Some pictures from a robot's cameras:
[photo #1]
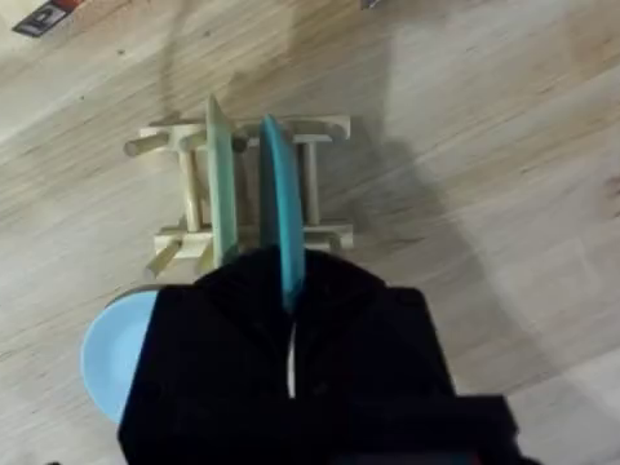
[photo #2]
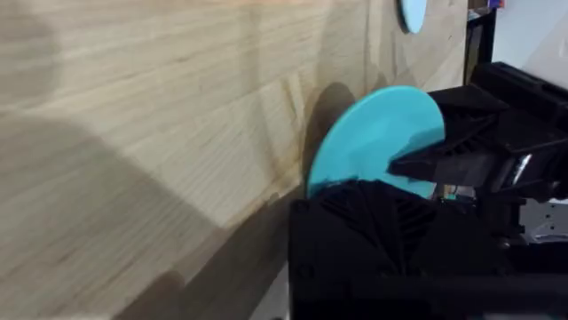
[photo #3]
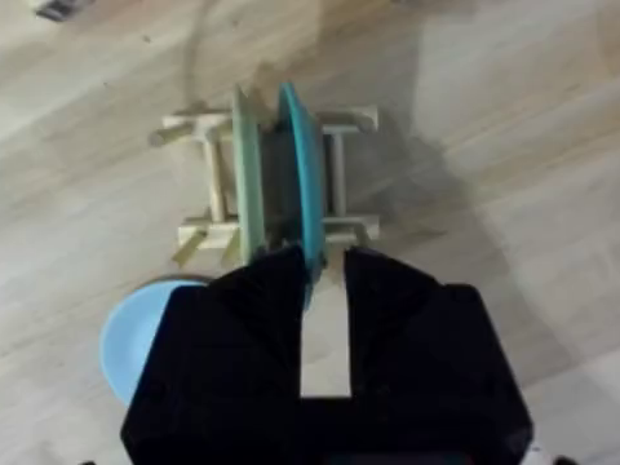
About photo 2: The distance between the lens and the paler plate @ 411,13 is 34 cm.
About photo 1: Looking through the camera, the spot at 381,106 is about 29 cm away.
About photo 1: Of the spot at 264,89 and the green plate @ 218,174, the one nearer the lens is the green plate @ 218,174.
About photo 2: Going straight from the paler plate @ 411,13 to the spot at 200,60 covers 30 cm.
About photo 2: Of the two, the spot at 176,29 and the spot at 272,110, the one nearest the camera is the spot at 176,29.
